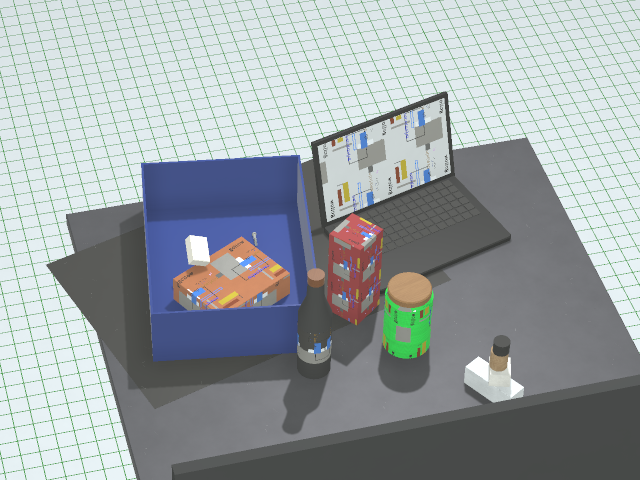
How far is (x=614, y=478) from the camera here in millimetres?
3369

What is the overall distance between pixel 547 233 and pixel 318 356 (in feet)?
1.924

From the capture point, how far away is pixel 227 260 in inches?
156.05

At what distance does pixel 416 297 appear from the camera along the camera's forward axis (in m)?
3.780

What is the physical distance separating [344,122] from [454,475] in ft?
8.057

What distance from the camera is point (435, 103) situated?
4115 mm

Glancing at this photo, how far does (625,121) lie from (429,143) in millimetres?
1611

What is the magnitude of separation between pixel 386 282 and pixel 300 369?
273mm

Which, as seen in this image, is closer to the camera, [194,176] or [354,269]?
[354,269]

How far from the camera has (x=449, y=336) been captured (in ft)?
12.838

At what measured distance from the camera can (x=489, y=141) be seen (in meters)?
5.573

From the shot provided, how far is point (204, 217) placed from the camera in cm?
412.5

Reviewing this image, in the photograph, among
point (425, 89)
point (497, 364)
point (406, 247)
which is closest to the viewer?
point (497, 364)

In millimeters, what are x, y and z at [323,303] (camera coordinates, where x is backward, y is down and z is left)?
(-3725, 110, -6)

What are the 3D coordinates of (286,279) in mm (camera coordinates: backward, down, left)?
(-3946, 72, 61)

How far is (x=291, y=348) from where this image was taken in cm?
386.6
